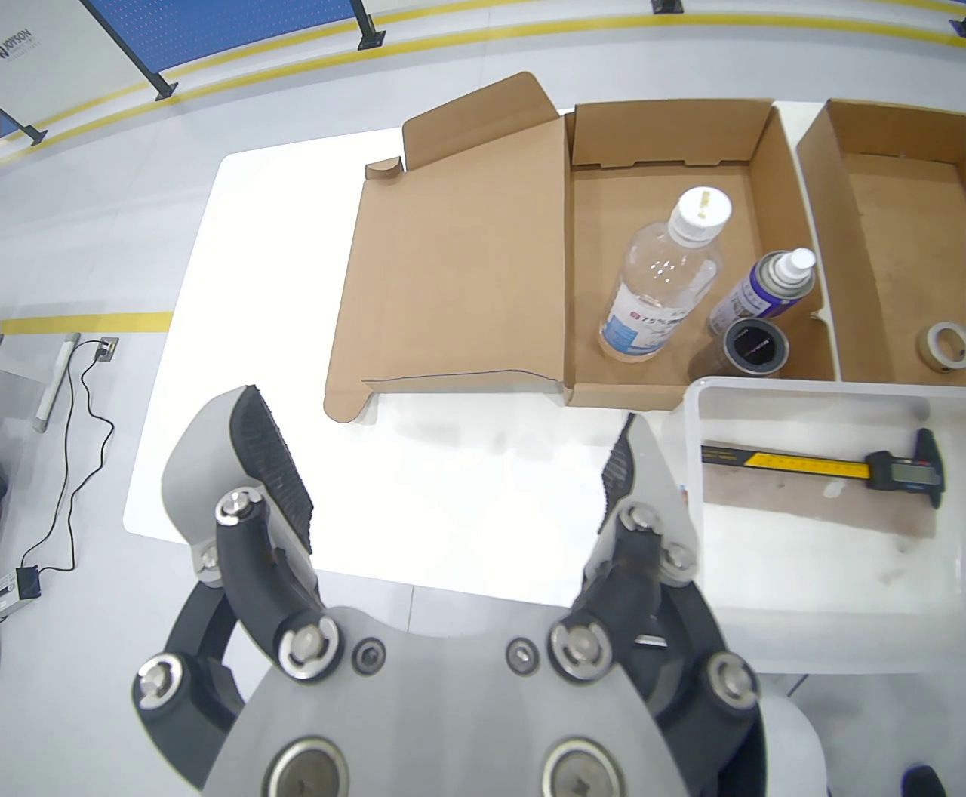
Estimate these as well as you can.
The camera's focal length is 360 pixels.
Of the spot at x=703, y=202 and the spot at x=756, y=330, the spot at x=703, y=202 is higher.
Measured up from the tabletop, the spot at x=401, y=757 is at 326 millimetres.
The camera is 380 millimetres above the tabletop.
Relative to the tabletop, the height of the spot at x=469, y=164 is 36 millimetres.
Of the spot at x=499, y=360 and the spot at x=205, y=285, the spot at x=205, y=285 is lower.
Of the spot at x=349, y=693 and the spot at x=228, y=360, the spot at x=349, y=693 is higher.
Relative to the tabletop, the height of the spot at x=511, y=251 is 52 millimetres.
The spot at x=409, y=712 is 323 millimetres above the tabletop.
